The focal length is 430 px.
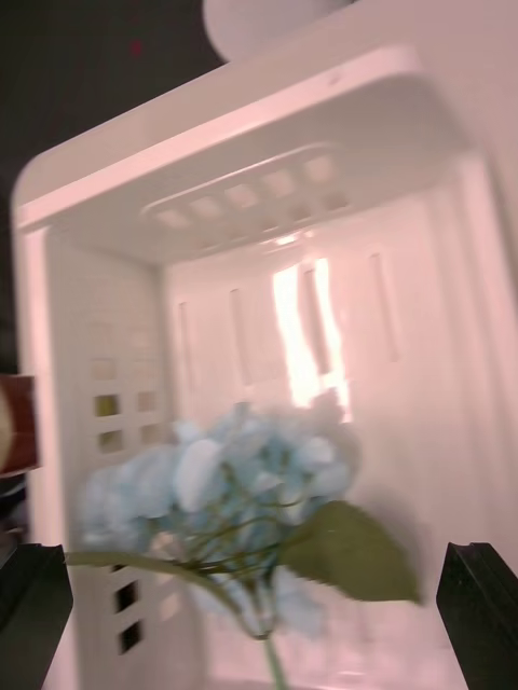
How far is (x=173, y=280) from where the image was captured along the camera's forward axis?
35.3cm

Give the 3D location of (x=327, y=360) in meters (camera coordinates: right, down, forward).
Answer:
(0.050, 0.011, 0.298)

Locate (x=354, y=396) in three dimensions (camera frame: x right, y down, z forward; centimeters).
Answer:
(6.7, 3.5, 28.8)

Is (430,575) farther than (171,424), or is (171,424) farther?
(171,424)

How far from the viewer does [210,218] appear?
285mm

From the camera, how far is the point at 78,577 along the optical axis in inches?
9.72

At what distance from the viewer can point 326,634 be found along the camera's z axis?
28.3 centimetres

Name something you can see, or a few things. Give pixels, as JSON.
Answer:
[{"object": "blue flower", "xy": [231, 506]}]

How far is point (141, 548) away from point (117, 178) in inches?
8.54

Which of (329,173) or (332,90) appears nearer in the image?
(332,90)

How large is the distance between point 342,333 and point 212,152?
14.5cm

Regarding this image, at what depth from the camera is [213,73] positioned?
0.367 metres

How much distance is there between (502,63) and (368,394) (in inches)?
9.32

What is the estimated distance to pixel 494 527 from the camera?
0.249 m

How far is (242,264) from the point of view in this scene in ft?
1.079

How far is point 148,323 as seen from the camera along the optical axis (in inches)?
13.43

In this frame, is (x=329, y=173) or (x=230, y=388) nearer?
(x=329, y=173)

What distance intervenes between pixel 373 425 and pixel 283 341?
0.284ft
